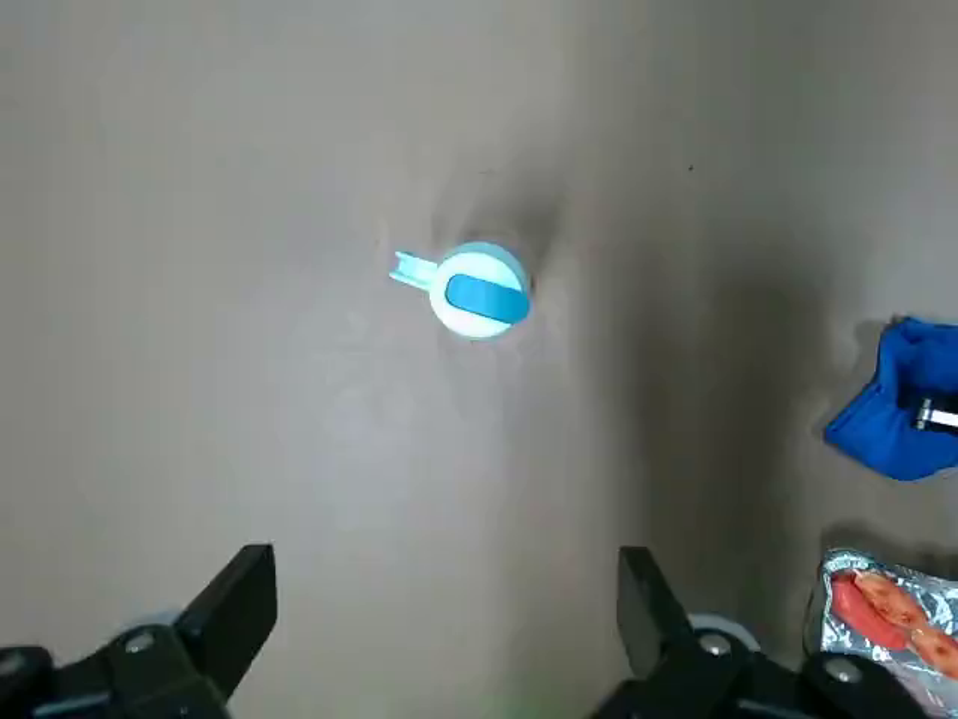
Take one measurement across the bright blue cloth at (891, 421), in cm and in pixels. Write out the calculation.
Real size ≈ 15.3 cm
Endpoints: (891, 325), (891, 477)
Size in pixels = 477 - 325 = 152 px
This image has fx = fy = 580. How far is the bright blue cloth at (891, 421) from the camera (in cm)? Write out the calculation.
Distance = focal length · real size / size in pixels = 580 · 15.3 / 152 = 58.4 cm
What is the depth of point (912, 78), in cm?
51.2
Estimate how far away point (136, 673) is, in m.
0.088
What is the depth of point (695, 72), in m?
0.518
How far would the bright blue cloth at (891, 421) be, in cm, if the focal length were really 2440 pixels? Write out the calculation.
Distance = focal length · real size / size in pixels = 2440 · 15.3 / 152 = 245.6 cm
